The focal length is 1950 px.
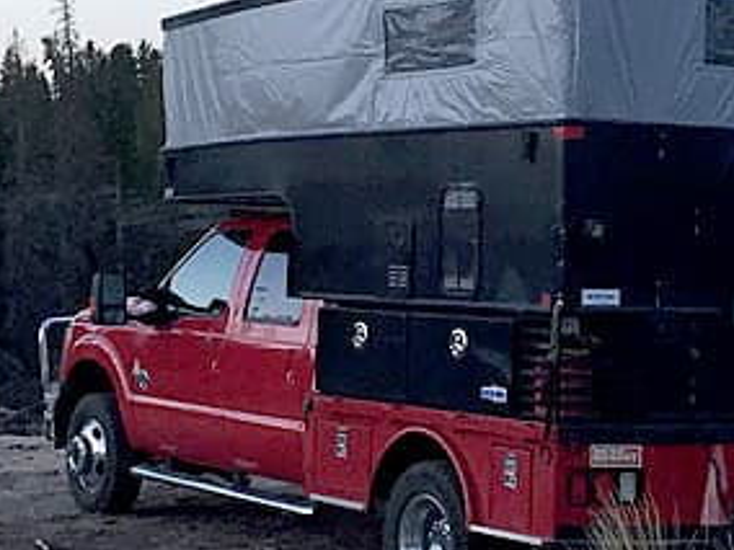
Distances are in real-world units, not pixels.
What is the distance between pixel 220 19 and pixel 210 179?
0.96 metres

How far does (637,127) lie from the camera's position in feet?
29.2

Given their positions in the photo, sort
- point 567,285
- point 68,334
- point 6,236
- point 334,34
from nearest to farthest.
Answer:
point 567,285 < point 334,34 < point 68,334 < point 6,236

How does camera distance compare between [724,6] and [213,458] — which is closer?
[724,6]

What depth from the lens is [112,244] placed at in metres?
53.5

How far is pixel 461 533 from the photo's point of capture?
9.33 metres

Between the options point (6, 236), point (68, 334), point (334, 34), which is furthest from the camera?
point (6, 236)

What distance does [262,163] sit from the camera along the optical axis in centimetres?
1121

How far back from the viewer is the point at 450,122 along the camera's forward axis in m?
9.48

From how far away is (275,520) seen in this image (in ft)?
42.7

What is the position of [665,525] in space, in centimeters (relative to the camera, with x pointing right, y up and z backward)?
(138, -116, -896)

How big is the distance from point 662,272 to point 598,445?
2.81 feet

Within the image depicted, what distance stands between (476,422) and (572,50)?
5.89 feet

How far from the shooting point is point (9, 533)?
41.3 ft

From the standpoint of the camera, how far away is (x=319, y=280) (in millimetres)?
10491

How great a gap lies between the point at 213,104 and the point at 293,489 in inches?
93.4

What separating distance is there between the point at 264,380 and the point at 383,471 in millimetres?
1479

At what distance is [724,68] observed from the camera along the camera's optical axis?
9224 mm

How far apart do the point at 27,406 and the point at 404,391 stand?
122 ft

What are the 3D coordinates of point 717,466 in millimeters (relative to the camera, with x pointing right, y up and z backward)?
(1635, -894, -9043)

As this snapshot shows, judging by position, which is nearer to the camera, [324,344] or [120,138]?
[324,344]

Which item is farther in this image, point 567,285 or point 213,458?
point 213,458

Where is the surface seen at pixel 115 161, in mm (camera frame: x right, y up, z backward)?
(-7934, 3596, -62567)
